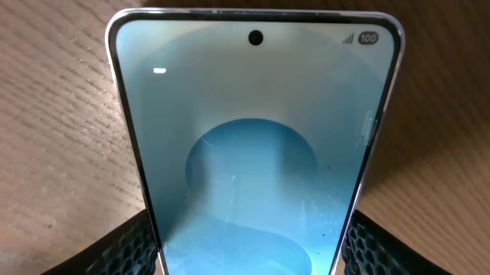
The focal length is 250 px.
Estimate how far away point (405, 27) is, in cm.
6.9
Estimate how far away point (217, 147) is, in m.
0.068
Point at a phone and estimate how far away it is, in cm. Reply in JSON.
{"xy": [254, 87], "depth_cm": 5.9}
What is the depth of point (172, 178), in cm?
7.4
